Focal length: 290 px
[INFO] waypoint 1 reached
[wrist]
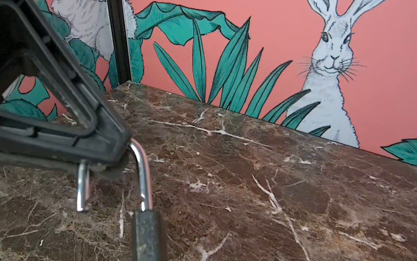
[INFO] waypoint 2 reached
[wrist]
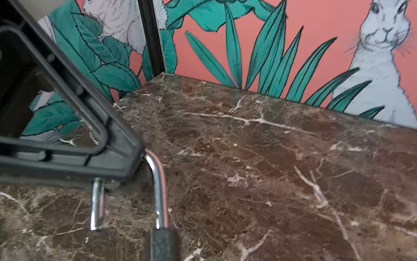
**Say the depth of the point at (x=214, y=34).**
708 millimetres, roughly.

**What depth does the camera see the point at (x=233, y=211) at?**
413 millimetres.

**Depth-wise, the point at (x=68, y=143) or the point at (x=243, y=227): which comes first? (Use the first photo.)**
The point at (x=68, y=143), I think.

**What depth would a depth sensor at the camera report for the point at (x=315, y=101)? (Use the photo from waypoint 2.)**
The depth is 641 millimetres.

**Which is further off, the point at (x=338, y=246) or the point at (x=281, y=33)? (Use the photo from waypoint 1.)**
That would be the point at (x=281, y=33).

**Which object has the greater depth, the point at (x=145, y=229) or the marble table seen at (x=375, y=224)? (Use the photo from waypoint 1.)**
Probably the marble table seen at (x=375, y=224).

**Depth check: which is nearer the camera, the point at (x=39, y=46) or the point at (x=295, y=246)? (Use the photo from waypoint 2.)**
It's the point at (x=39, y=46).

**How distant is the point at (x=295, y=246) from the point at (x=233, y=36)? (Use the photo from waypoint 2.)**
Estimated: 460 millimetres.

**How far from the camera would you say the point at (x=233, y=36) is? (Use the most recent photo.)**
Its depth is about 680 millimetres.

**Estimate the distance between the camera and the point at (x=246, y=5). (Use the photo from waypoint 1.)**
Maybe 602 millimetres.

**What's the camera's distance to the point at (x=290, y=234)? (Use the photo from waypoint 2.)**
I'd estimate 379 millimetres.

